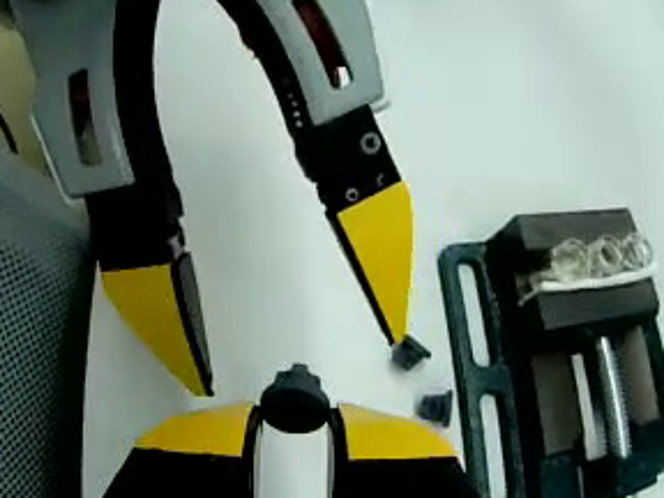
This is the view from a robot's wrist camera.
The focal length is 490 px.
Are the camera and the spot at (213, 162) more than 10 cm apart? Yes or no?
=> Yes.
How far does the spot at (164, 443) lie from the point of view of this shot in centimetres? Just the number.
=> 8.6
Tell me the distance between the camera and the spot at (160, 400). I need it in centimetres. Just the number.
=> 21.6
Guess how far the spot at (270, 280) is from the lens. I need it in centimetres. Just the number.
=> 24.9
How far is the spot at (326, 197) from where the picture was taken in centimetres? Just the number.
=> 12.7
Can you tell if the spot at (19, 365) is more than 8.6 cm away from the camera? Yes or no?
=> Yes.
